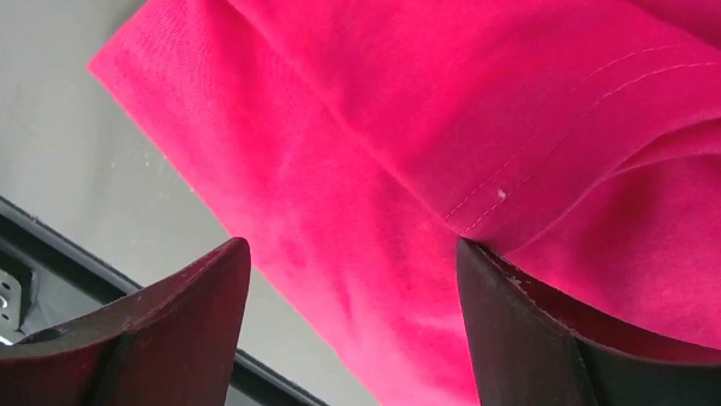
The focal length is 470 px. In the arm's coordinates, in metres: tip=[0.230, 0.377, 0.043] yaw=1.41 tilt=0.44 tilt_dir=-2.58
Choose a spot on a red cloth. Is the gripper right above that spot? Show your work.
Red cloth: at (378, 77)
Going straight down, the gripper lands at: (362, 227)
Offset right in the image ≈ 0.004 m
Offset up in the image ≈ 0.052 m
Image right, in the arm's axes = (cos(yaw), sin(yaw)) = (cos(1.41), sin(1.41)) = (0.160, 0.987)
Image up, in the arm's axes = (-sin(yaw), cos(yaw)) = (-0.987, 0.160)
Move = offset right × image right + offset up × image up = 0.004 × (0.160, 0.987) + 0.052 × (-0.987, 0.160) = (-0.051, 0.012) m
Target = tip + move = (0.230, 0.377) + (-0.051, 0.012) = (0.179, 0.389) m
Length of the move = √((-0.051)² + 0.012²) = 0.052 m
Lined up (within 0.02 m)? 0.052 ≥ 0.02, so no
